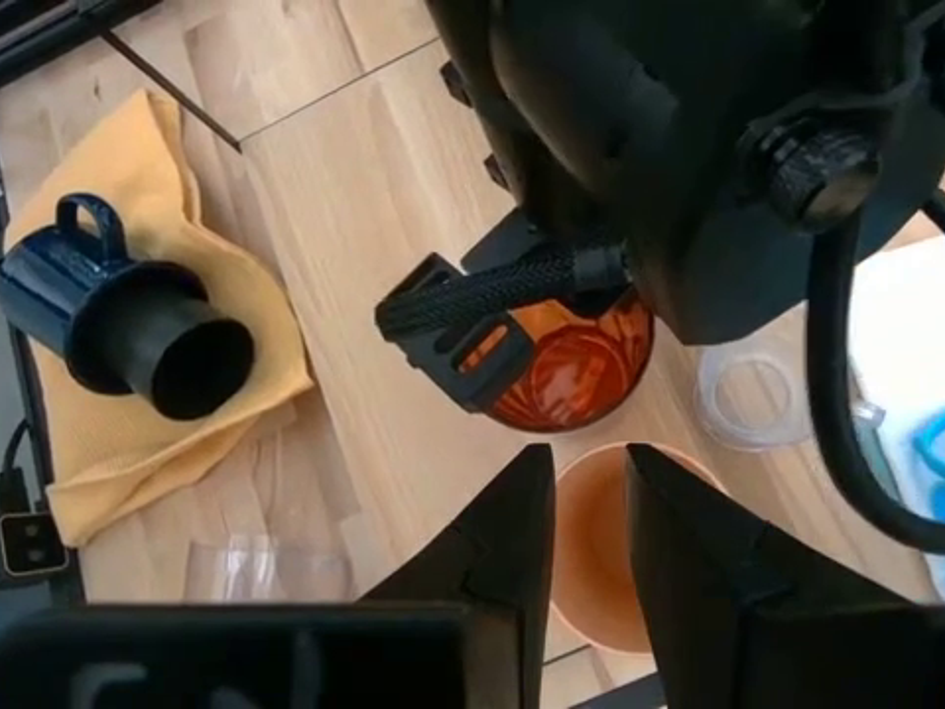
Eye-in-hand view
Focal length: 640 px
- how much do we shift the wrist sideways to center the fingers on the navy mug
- left 28.2 cm
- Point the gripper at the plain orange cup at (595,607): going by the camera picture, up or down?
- down
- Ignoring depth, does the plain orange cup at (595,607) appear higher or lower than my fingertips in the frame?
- lower
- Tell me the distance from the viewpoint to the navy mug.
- 40.5 cm
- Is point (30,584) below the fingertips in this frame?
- yes
